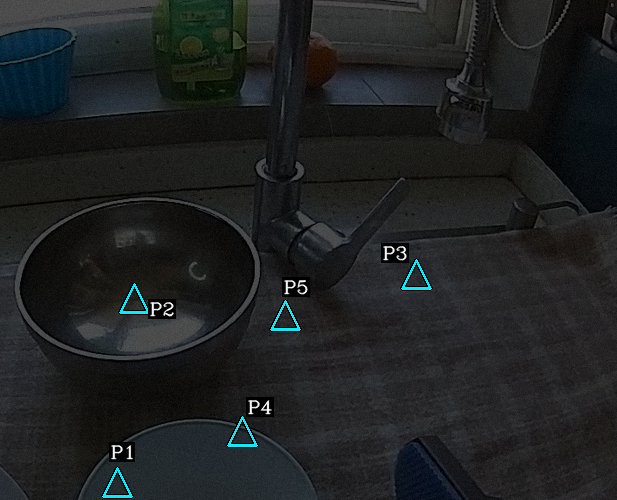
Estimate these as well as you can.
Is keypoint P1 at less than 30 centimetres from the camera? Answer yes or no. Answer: yes
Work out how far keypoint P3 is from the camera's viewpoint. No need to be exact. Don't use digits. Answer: forty-five centimetres
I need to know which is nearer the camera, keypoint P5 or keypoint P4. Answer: keypoint P4
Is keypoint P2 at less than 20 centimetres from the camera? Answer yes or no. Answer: no
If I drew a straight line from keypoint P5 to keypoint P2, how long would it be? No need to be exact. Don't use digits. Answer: eleven centimetres
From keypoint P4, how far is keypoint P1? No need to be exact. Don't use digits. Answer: seven centimetres
